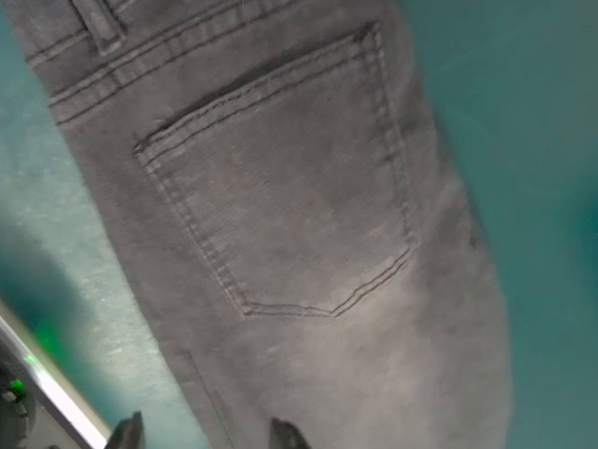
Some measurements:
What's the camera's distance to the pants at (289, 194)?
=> 218 millimeters
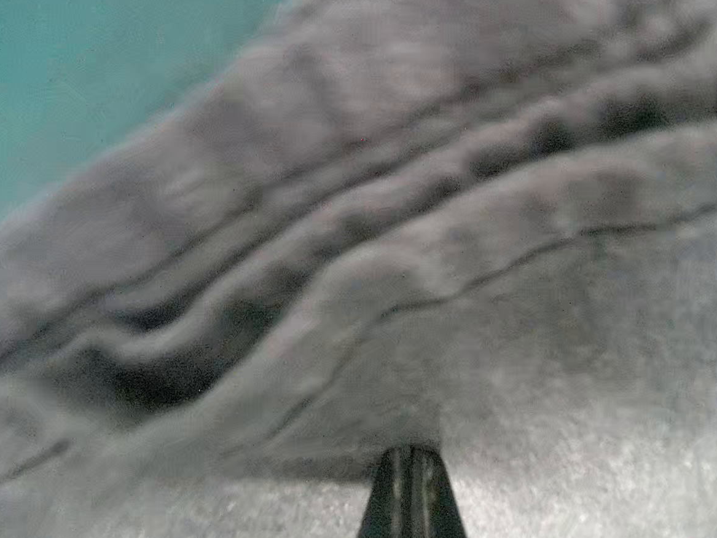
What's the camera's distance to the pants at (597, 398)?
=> 91 millimeters
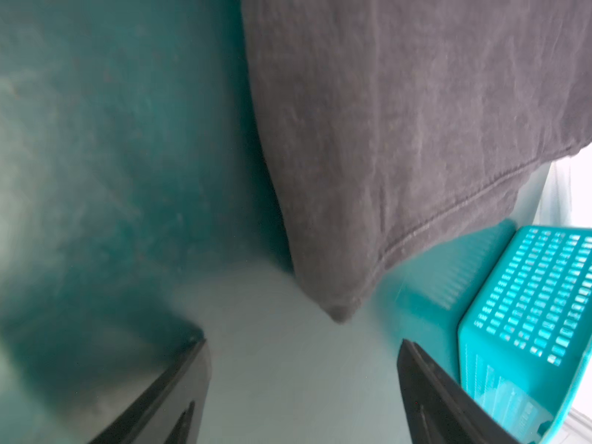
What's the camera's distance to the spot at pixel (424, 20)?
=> 92 millimeters
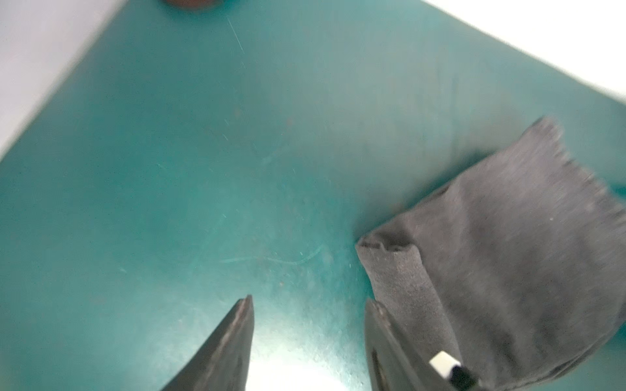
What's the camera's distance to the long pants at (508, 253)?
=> 252 millimeters
